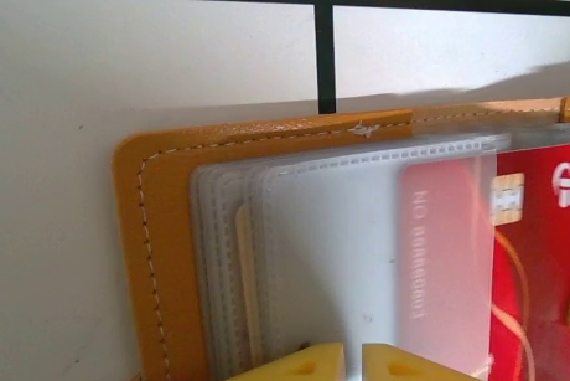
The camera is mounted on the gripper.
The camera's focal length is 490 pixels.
**With the card holder at pixel 162,259 as the goal, is the required motion of the red credit card at pixel 545,259 to the left or to the right in the image?**
Left.

**Should the gripper go down or up in the frame to widen its gap from the card holder at pixel 162,259?**
Down.

